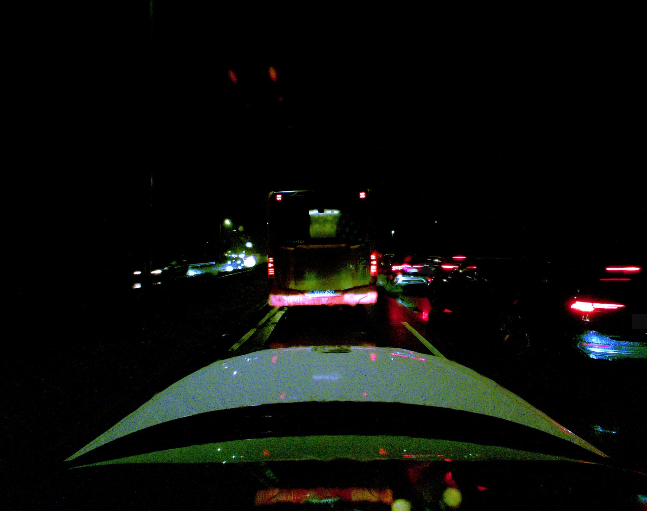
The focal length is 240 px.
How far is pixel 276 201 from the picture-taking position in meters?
5.55

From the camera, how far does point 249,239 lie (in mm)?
61528

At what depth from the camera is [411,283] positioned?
9.99 meters

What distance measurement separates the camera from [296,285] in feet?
18.0

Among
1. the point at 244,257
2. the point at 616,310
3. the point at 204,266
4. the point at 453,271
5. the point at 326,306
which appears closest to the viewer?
the point at 616,310

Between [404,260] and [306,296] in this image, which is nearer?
[306,296]

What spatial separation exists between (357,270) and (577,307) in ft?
11.5

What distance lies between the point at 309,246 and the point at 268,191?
157 cm

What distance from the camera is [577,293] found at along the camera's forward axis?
2.88m

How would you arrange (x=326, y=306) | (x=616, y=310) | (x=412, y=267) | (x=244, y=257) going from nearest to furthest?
(x=616, y=310), (x=326, y=306), (x=412, y=267), (x=244, y=257)

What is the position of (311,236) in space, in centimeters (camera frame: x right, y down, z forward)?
(-38, -39, 552)

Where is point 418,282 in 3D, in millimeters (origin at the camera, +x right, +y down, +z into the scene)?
(3739, 1165, 10041)

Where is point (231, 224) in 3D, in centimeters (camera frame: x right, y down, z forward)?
(-2552, -771, 6414)

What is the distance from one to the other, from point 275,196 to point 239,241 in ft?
228

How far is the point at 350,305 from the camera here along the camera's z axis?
17.8 ft

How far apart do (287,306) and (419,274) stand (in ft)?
21.4

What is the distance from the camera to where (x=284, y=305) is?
5.55m

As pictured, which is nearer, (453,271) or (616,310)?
(616,310)

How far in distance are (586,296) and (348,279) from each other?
368 cm

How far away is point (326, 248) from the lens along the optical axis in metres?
5.48

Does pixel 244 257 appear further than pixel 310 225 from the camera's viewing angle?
Yes

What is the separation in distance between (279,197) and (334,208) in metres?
1.31

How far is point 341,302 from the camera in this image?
548 centimetres
